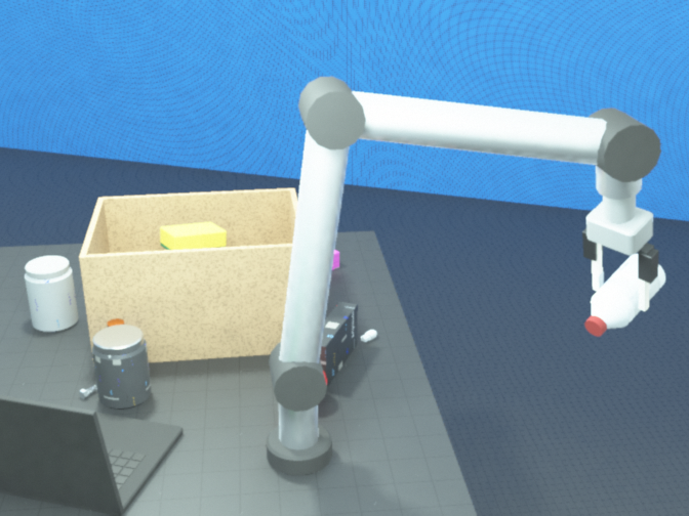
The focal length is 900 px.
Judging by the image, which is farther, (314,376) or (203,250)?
(203,250)

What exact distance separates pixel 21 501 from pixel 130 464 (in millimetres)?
163

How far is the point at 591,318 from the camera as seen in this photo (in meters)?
1.344

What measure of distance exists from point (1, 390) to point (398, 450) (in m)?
0.709

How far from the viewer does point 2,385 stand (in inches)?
62.61

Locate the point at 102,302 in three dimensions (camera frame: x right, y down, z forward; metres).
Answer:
(-0.432, 0.080, 1.599)

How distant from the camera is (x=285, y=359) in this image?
4.286ft

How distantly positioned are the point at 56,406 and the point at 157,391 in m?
0.402

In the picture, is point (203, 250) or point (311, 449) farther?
point (203, 250)

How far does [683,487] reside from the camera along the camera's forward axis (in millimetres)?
2500

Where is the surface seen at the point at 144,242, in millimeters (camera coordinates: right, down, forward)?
(-418, -33, 1871)

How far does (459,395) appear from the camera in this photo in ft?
9.587

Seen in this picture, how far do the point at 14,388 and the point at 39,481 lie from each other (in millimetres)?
348

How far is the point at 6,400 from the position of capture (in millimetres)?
1192

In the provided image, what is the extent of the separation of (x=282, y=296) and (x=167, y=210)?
0.367 meters

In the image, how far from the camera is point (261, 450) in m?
1.416

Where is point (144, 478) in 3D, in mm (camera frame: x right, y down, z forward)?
(-298, 329, 1335)

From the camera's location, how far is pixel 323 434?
1397mm

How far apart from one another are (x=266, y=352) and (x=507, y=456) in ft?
3.939

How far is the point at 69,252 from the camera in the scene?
211.9 centimetres
